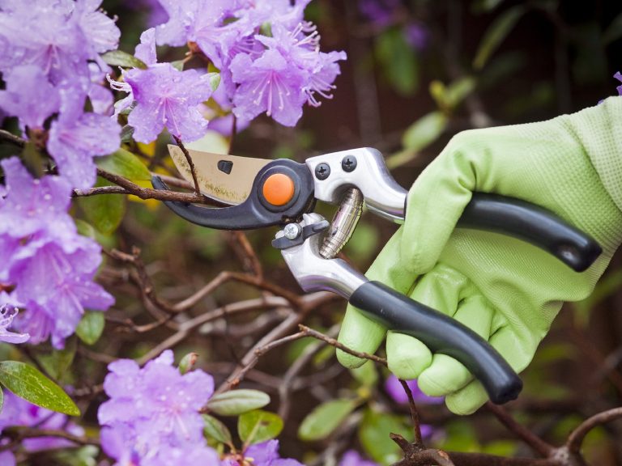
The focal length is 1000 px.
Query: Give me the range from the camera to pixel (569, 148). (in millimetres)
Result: 460
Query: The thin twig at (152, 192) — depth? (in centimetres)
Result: 48.1
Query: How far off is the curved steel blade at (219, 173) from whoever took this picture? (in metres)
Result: 0.509
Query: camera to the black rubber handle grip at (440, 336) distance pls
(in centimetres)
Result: 44.8
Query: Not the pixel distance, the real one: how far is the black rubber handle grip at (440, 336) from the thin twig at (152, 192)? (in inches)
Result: 6.0
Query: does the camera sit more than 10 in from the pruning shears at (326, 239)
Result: Yes
